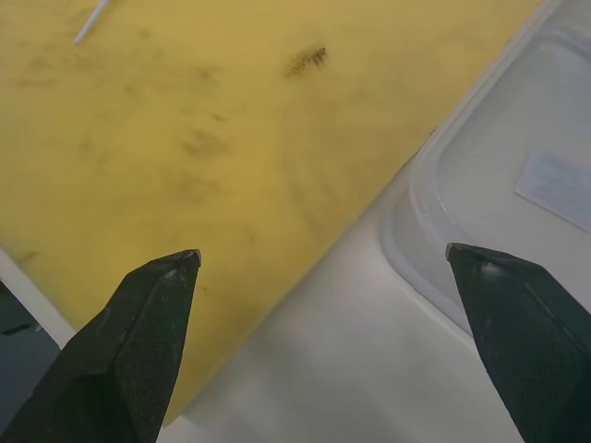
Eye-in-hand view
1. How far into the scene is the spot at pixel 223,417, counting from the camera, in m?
0.126 m.
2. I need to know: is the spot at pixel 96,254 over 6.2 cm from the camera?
Yep.
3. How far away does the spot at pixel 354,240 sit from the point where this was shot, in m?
0.153 m.
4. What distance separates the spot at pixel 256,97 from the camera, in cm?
16.6 cm.
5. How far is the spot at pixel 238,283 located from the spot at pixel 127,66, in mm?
114 mm.
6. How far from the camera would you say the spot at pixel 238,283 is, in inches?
5.4 in.
